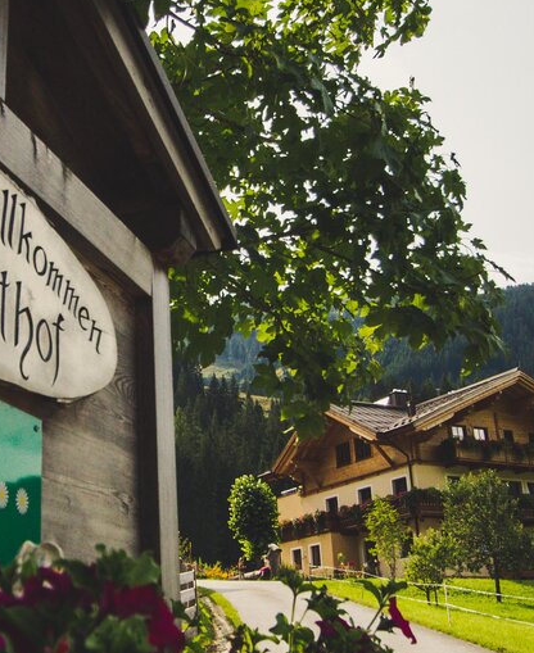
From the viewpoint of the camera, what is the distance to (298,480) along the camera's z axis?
151 feet

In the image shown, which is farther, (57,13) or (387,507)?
(387,507)

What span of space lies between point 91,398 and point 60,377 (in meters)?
0.43

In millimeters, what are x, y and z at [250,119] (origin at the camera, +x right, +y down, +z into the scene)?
(-144, -1685, 6772)

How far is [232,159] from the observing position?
6945 mm

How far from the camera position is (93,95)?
3789mm

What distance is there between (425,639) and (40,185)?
14.5 m

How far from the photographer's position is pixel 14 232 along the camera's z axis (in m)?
2.61

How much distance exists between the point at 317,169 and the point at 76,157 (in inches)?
90.5

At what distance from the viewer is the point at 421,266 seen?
6.04 meters

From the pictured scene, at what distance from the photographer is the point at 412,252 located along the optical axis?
609cm

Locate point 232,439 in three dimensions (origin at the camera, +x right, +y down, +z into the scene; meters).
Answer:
(-3.24, 10.13, 75.47)

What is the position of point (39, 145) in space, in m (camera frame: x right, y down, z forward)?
(-0.83, -0.66, 2.94)

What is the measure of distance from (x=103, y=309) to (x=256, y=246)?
12.9 ft

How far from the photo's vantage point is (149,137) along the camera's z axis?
152 inches

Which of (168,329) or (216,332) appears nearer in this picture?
(168,329)

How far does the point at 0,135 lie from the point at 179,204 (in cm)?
149

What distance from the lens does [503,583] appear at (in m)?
27.2

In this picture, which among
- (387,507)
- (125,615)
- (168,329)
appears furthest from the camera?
(387,507)

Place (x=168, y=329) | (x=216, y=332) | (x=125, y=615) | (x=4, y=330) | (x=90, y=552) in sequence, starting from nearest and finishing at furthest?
(x=125, y=615)
(x=4, y=330)
(x=90, y=552)
(x=168, y=329)
(x=216, y=332)

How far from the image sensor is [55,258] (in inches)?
113

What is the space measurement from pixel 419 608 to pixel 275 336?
15.4 metres

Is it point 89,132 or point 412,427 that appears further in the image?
point 412,427
